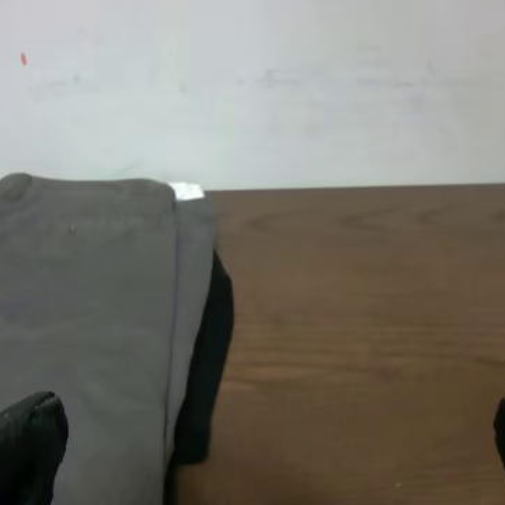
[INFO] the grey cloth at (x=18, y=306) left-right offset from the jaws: 20 centimeters left.
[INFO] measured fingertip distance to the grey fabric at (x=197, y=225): 37 centimeters.
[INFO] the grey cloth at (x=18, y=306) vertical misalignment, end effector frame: 11 centimeters down.
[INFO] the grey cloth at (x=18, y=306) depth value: 34 centimeters.
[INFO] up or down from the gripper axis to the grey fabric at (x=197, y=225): Down.
